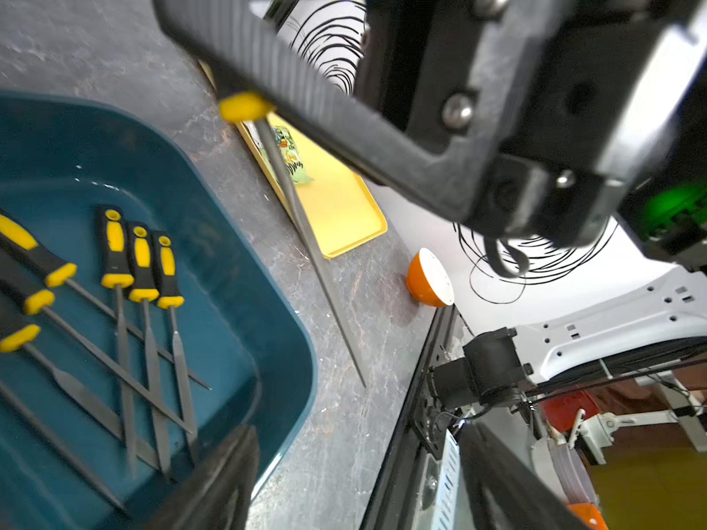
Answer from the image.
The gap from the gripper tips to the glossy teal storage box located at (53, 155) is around 262 millimeters.
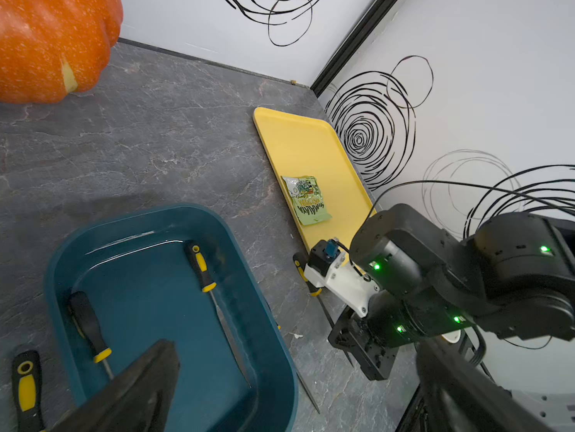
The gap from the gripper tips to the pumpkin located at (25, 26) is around 339 millimeters.
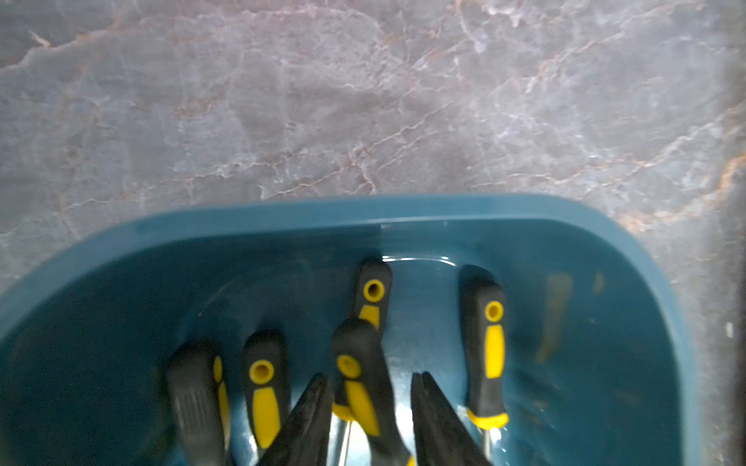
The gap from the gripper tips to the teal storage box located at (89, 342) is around 79 millimeters.
